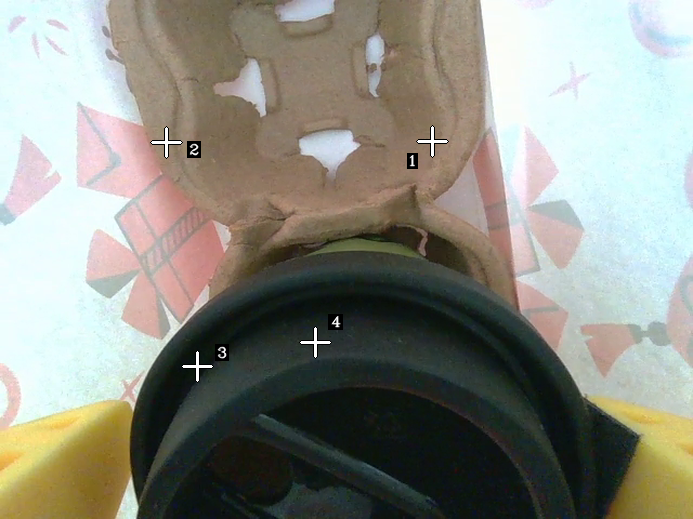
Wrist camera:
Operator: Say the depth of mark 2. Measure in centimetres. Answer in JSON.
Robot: {"answer_cm": 13.8}
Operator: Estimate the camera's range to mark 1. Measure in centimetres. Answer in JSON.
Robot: {"answer_cm": 13.7}
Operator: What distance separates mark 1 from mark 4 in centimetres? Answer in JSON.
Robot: {"answer_cm": 9.4}
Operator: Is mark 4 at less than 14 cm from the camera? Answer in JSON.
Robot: {"answer": true}
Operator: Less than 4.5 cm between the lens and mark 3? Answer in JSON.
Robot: {"answer": false}
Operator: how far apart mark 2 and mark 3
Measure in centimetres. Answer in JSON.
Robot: {"answer_cm": 8.7}
